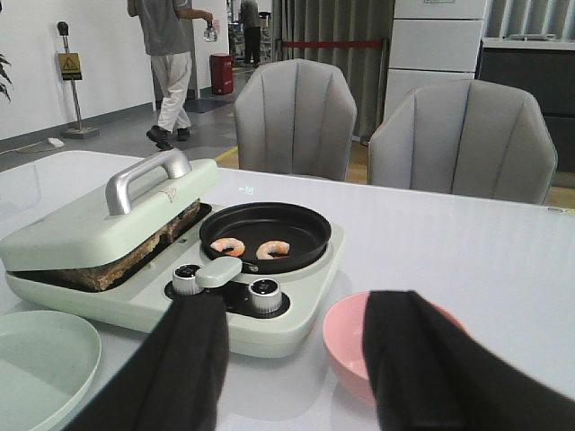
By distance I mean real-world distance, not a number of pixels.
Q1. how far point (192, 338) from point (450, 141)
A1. 132.8 centimeters.

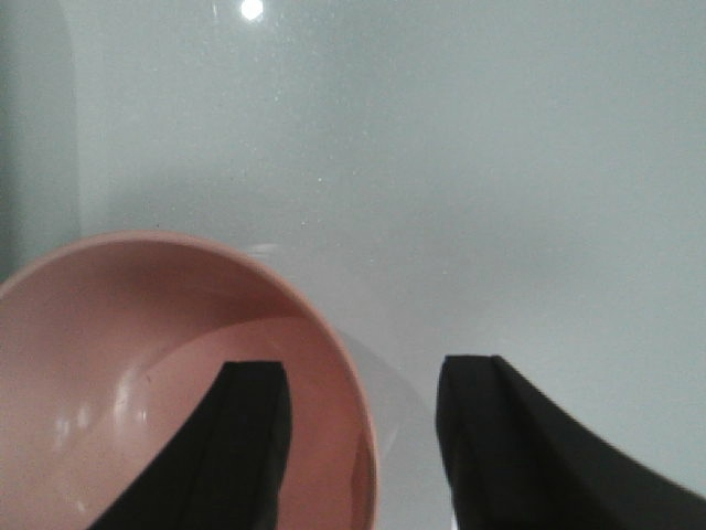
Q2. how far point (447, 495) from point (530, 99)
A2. 14.2 centimeters.

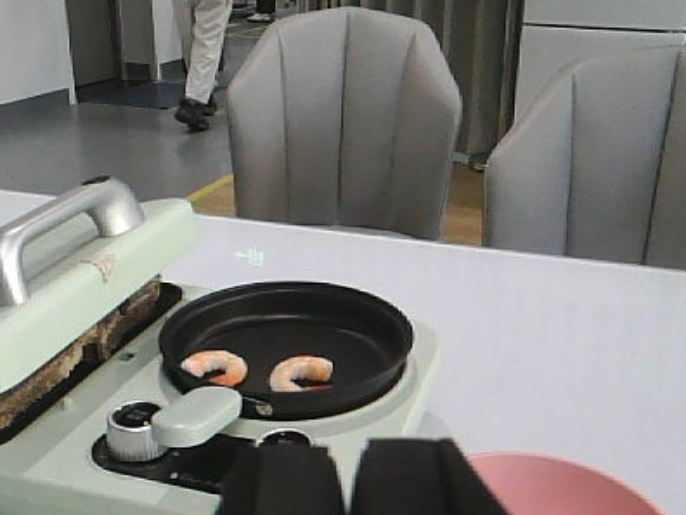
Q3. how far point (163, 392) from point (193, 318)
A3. 7.7 centimeters.

